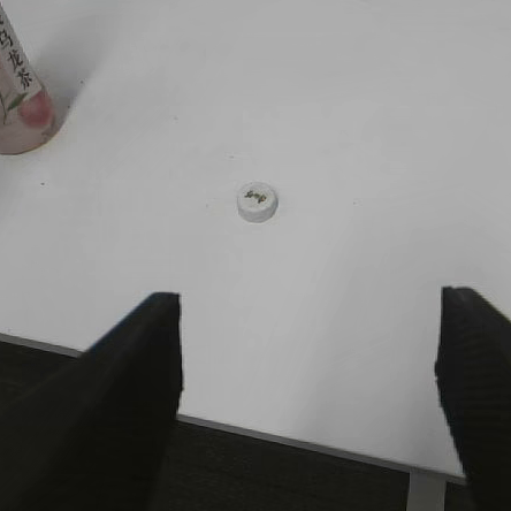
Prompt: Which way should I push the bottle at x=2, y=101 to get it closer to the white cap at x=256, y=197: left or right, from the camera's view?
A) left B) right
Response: B) right

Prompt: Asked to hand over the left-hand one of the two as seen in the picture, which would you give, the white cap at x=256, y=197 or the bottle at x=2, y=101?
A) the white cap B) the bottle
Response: B) the bottle

